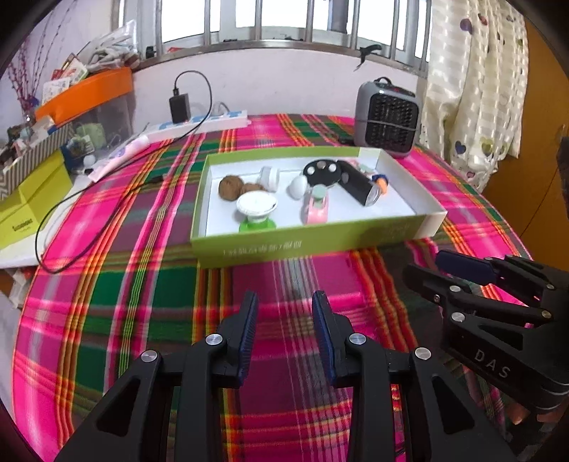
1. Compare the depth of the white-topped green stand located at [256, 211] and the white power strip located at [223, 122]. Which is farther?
Farther: the white power strip
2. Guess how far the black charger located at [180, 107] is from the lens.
Somewhere near 36.9 cm.
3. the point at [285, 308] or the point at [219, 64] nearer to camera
the point at [285, 308]
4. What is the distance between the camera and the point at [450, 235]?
Roughly 20.9 cm.
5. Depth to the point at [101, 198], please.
24.2 cm, roughly.
